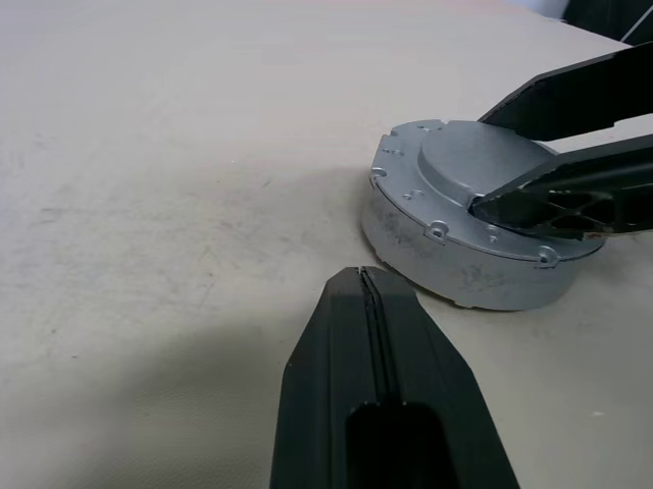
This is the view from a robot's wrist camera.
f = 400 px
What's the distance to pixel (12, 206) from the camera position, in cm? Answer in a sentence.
It's about 15.4 cm away.
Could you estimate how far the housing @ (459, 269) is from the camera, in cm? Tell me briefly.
Somewhere near 13.1 cm.
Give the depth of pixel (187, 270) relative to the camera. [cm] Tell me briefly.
Estimated at 14.2 cm.
